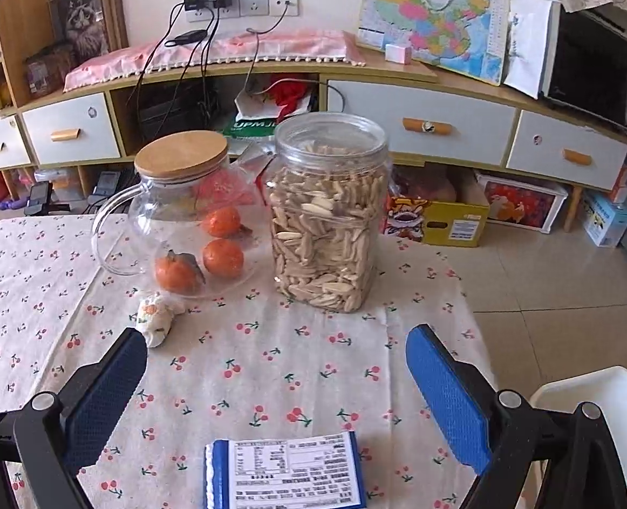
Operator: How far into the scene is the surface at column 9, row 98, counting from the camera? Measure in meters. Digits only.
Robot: 0.709
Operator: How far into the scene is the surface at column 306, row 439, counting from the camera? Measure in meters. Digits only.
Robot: 0.197
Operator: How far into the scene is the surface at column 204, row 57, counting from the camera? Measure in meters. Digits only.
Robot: 0.637
